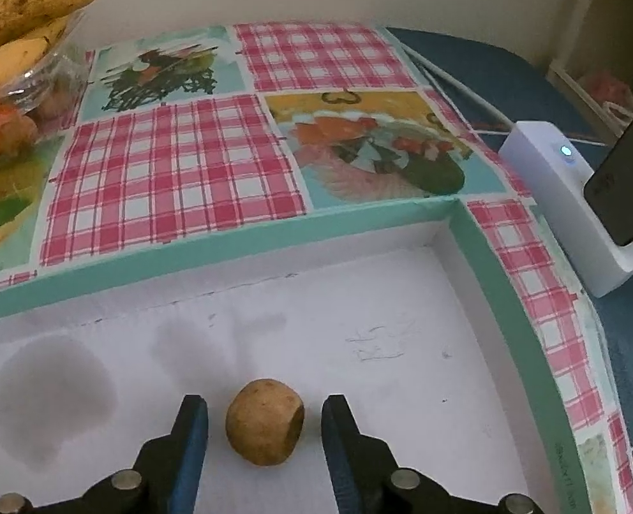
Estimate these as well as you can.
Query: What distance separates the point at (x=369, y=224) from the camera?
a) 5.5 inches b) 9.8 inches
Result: a
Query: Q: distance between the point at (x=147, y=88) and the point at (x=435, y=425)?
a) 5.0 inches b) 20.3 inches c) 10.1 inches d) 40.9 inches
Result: c
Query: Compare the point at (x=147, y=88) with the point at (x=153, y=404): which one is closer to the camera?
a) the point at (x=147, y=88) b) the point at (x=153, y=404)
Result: b
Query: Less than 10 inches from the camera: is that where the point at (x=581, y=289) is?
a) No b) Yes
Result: b
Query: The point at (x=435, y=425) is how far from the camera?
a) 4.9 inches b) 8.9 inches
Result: a
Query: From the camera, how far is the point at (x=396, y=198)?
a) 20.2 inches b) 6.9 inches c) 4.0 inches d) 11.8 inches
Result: b
